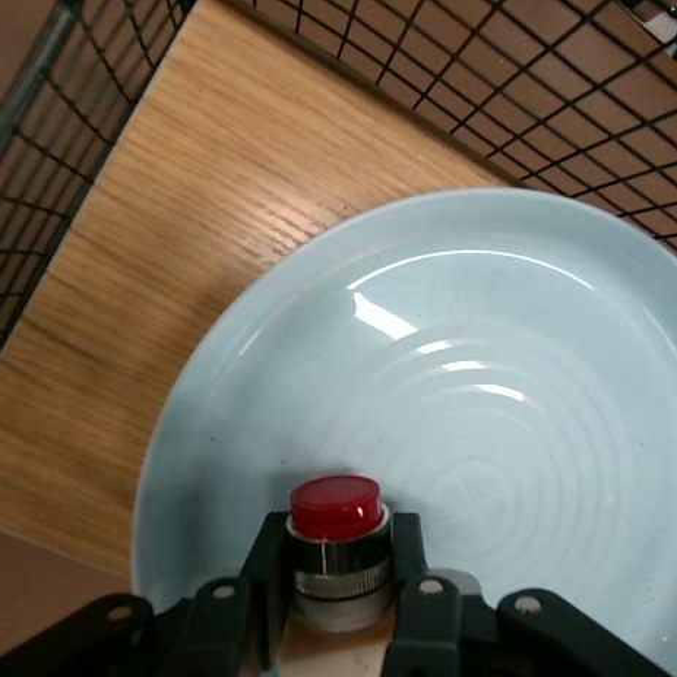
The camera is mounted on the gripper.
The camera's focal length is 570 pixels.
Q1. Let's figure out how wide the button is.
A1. ~2.4 cm.

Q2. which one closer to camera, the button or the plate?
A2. The button.

